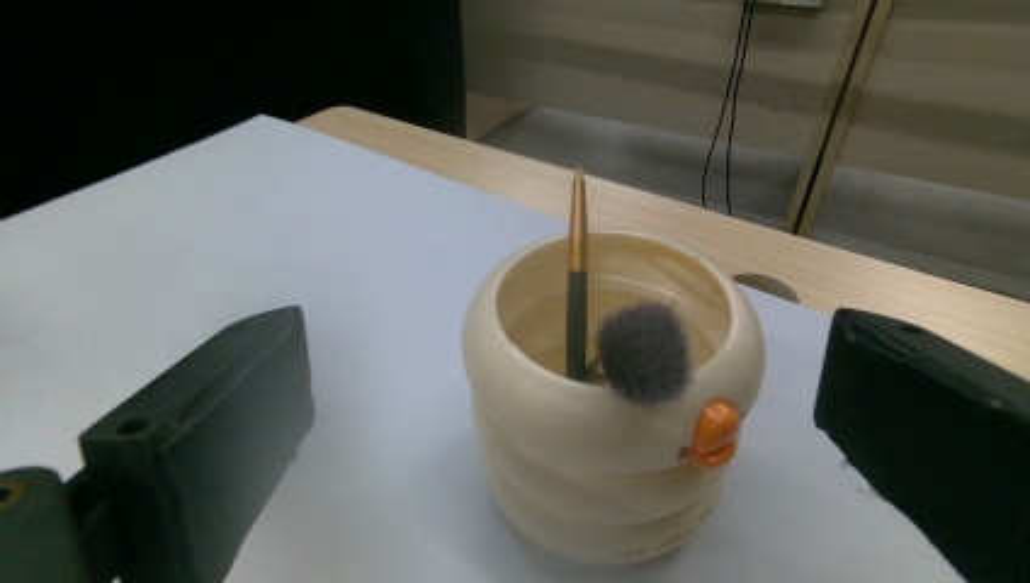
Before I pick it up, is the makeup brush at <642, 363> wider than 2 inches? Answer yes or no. no
